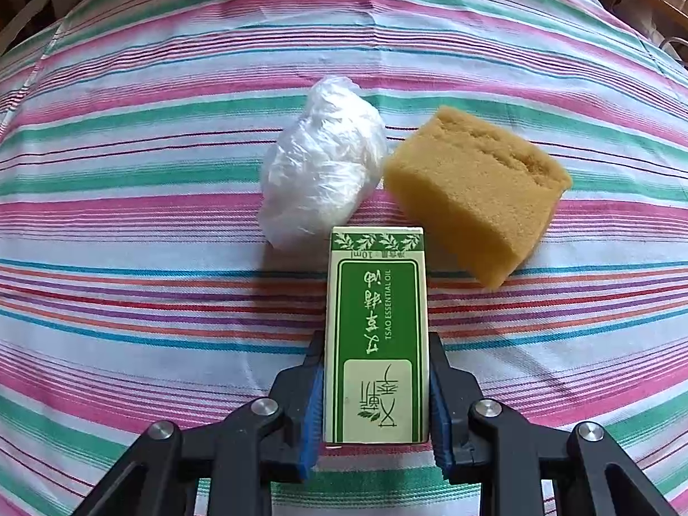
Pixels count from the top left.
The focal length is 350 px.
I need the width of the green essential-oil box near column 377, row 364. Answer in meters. 0.03 m wide.
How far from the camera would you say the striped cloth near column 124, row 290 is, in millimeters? I'd say 128 mm.
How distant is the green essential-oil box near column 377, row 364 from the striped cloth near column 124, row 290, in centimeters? 12 cm
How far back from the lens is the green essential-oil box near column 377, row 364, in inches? Estimated at 4 in.
